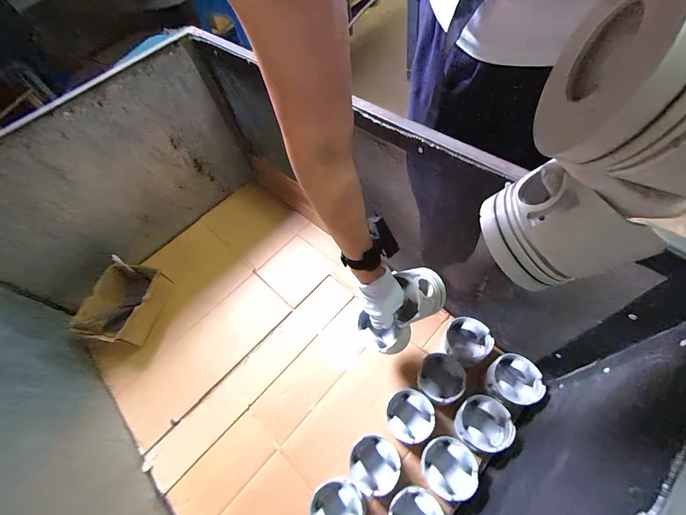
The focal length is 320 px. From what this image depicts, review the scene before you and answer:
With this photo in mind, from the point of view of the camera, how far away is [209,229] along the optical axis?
1012 millimetres

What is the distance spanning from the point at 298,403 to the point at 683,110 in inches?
29.21

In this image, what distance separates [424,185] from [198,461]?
0.745 metres

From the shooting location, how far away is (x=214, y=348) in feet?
2.934

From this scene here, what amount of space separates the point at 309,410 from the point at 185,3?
1852 mm

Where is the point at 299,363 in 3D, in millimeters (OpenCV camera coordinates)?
(-105, 255, 758)

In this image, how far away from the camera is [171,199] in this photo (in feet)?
3.048

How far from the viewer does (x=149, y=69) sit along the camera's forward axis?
28.82 inches

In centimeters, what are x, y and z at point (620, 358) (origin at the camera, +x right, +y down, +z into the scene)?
(38.3, 14.0, 43.6)

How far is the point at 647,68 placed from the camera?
0.409ft

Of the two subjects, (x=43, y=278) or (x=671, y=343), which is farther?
(x=43, y=278)

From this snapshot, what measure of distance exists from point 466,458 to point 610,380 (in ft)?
0.885

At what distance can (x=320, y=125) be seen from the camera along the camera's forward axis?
1.006 feet

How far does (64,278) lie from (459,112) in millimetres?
1043

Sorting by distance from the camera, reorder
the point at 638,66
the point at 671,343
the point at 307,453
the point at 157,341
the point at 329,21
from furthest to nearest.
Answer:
the point at 157,341
the point at 307,453
the point at 671,343
the point at 329,21
the point at 638,66

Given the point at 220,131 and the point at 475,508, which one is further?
the point at 220,131

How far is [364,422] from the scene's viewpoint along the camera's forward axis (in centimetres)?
67.8

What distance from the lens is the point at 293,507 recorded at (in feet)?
2.025

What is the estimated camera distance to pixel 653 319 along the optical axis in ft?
1.376

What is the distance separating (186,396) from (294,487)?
0.384 meters

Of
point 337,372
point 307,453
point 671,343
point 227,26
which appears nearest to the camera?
point 671,343

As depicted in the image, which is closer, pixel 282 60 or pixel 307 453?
pixel 282 60

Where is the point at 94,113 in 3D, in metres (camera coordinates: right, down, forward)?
(-0.548, -0.317, 0.696)
